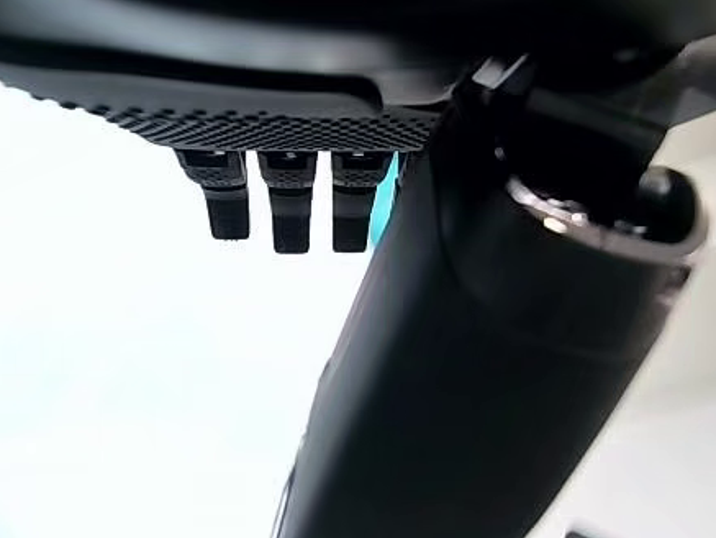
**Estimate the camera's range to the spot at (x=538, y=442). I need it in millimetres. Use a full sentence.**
From the look of it, the spot at (x=538, y=442) is 68mm from the camera.

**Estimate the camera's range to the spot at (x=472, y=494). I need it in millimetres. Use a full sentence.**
The camera sees the spot at (x=472, y=494) at a depth of 73mm.

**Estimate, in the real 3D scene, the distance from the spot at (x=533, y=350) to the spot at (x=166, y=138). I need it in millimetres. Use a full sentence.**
The spot at (x=533, y=350) and the spot at (x=166, y=138) are 70mm apart.

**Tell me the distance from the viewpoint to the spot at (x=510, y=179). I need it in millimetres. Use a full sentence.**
The distance from the camera to the spot at (x=510, y=179) comes out to 56mm.

